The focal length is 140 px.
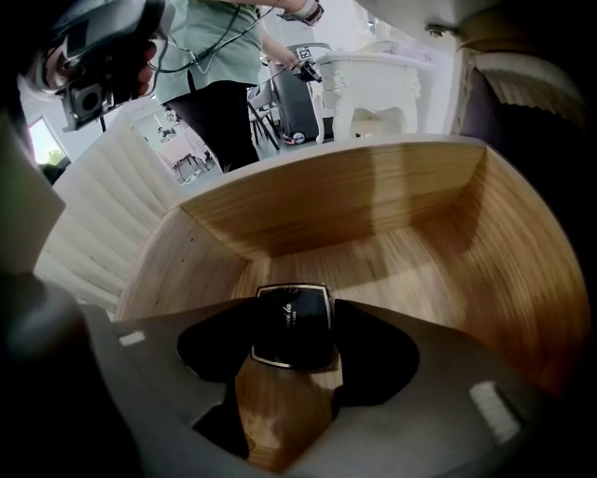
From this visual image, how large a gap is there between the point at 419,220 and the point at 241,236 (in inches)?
7.48

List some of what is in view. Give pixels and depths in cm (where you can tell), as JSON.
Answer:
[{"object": "black square makeup compact", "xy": [291, 327]}, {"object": "open wooden drawer", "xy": [400, 251], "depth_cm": 12.7}]

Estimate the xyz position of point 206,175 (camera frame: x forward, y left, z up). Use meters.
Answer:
(1.763, 1.346, 0.887)

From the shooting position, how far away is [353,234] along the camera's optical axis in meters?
0.139

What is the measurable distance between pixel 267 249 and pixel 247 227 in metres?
0.040

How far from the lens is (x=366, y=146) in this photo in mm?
68

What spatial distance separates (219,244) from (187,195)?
0.055m

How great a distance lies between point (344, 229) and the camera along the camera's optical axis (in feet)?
0.426

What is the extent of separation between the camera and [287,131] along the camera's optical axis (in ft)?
4.874

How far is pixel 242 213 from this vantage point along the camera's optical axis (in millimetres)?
98

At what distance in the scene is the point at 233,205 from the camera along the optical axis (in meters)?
0.091

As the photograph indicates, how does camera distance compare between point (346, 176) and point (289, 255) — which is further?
point (289, 255)

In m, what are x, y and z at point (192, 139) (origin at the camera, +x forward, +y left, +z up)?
(1.487, 1.500, 1.361)

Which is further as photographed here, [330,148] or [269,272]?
[269,272]

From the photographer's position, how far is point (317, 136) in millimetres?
1470

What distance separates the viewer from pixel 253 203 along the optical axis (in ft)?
0.301

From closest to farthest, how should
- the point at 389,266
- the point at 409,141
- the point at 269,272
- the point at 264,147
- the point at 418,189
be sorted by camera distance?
the point at 409,141 → the point at 418,189 → the point at 389,266 → the point at 269,272 → the point at 264,147

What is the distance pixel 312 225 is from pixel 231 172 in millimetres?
74
